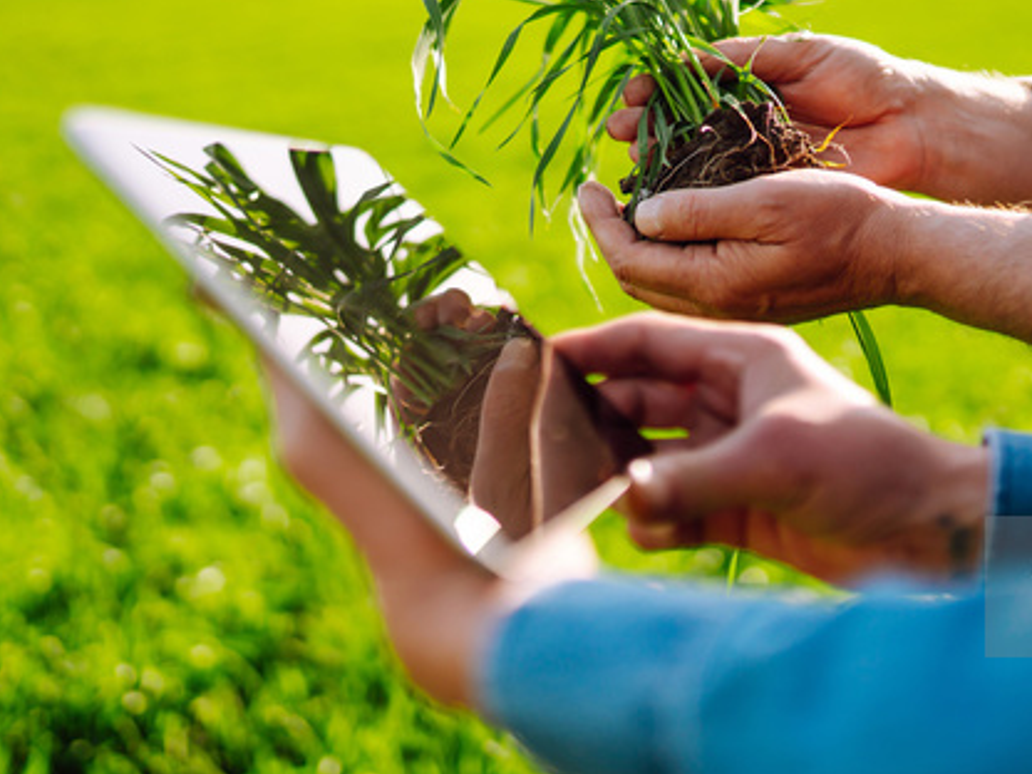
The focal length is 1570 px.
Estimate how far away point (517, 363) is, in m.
0.48
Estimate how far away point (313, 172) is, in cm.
52.0
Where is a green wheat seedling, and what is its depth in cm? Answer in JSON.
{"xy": [613, 11], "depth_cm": 61.2}
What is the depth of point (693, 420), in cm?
49.0
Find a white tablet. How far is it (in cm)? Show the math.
Location: (370, 321)
Opposite edges: (83, 107), (594, 514)
Span in pixels = sqrt((594 - 83)**2 + (514 - 107)**2) = 653 px
Physical span ~ 19.4 cm
Distance from the camera = focal length * physical span / span in pixels = 1570 * 19.4 / 653 = 46.6 cm
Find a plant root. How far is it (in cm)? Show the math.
Location: (730, 152)
Opposite edges: (621, 184), (802, 130)
Span in pixels = sqrt((802 - 621)**2 + (184 - 130)**2) = 189 px
Physical span ~ 8.0 cm
Distance from the camera = focal length * physical span / span in pixels = 1570 * 8.0 / 189 = 66.5 cm
